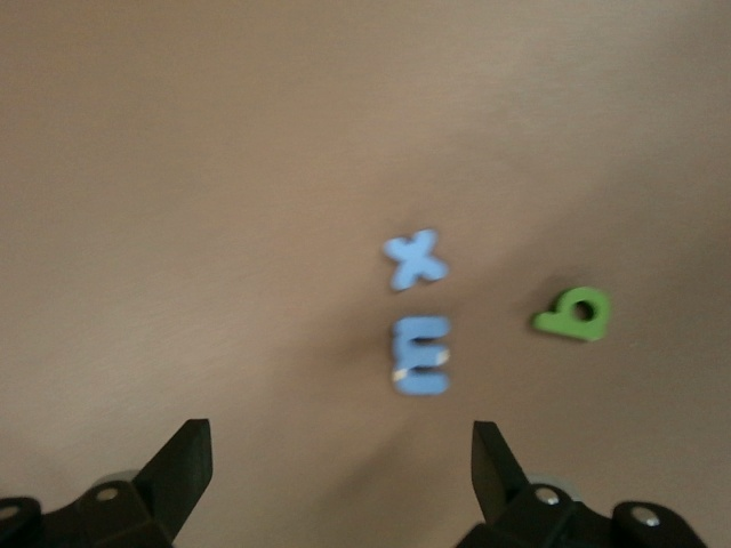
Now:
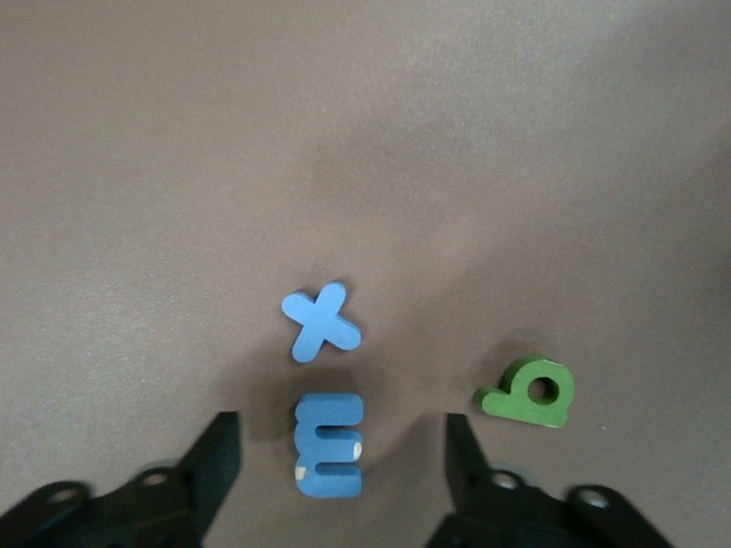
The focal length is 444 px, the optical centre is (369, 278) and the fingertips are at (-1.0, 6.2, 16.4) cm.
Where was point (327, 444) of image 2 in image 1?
[420, 353]
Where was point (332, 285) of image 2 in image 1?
[425, 232]
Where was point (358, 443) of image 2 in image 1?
[443, 351]
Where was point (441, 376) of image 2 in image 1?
[504, 302]
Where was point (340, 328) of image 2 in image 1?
[430, 263]
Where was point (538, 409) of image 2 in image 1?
[579, 325]
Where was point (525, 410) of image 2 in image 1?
[569, 326]
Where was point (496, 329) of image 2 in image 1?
[547, 265]
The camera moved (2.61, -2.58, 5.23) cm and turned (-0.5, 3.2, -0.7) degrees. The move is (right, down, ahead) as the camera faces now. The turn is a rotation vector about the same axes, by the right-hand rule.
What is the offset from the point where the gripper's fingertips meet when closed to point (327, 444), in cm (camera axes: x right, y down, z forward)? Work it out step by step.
Match in image 1: (420, 353)
Lens distortion: small
Corrected for the turn = (420, 353) rotated by (0.5, -3.2, 0.7) degrees = (394, 349)
Parallax in y = 349 − 444 = -95 px
Pixels from centre = 349 − 278 = 71 px
Depth = (focal length × move down − pixels from centre × move ahead) / parallax = (444 × (-2.58) − 71 × 5.23) / (-95) = (-1145.52 − 371.33) / (-95) = -1516.85 / (-95) = 16.0 cm
Right of the camera = (x − centre x) × depth / focal length = (327 − 369) × 16.0 / 444 = -1.5 cm
Down from the camera = (y − centre y) × depth / focal length = (444 − 278) × 16.0 / 444 = 6.0 cm
From the fingertips = (right, down, depth) − fingertips = (-1.5, 6.0, 16.0) − (-1.0, 6.2, 16.4) = (-0.5, -0.2, -0.4) cm
Would the fingertips close on that exact spot? yes
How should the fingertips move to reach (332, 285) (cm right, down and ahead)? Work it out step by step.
Match in image 1: (425, 232)
Lens distortion: small
Corrected for the turn = (425, 232) rotated by (0.5, -3.2, 0.7) degrees = (401, 229)
Parallax in x = 401 − 332 = 69 px
Pixels from centre = 401 − 369 = 32 px
Depth = (focal length × move right − pixels from centre × move ahead) / parallax = (444 × 2.61 − 32 × 5.23) / 69 = (1158.84 − 167.36) / 69 = 991.48 / 69 = 14.4 cm
Right of the camera = (x − centre x) × depth / focal length = (332 − 369) × 14.4 / 444 = -1.2 cm
Down from the camera = (y − centre y) × depth / focal length = (285 − 278) × 14.4 / 444 = 0.2 cm
From the fingertips = (right, down, depth) − fingertips = (-1.2, 0.2, 14.4) − (-1.0, 6.2, 16.4) = (-0.2, -6.0, -2.0) cm
Would the fingertips close on that exact spot? no
